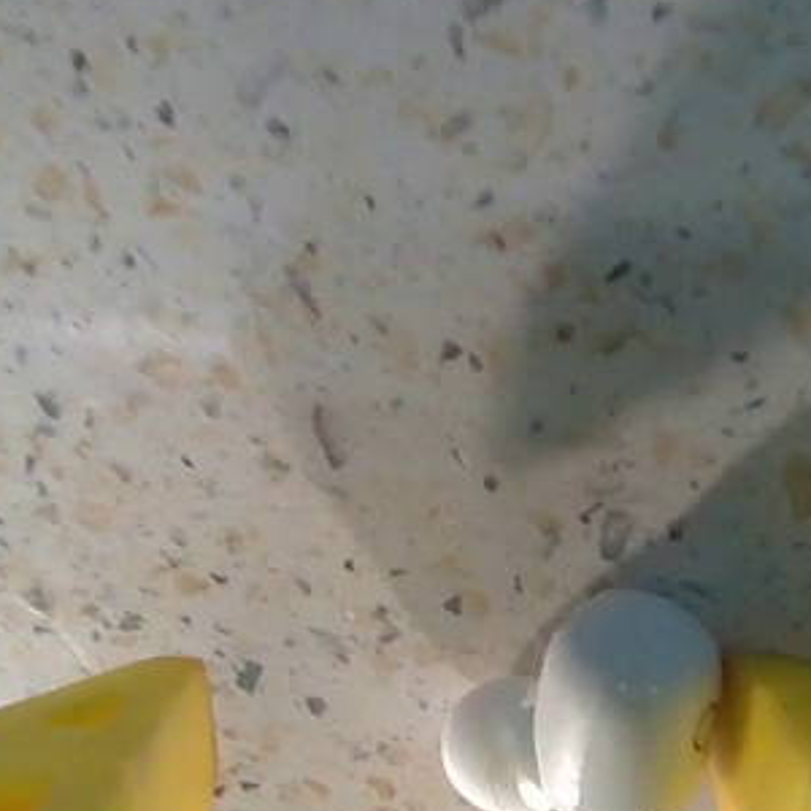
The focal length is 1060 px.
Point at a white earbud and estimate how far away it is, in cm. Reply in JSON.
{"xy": [598, 742], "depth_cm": 8.8}
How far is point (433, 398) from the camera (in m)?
0.091
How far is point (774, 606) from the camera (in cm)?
9.1
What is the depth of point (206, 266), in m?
0.091
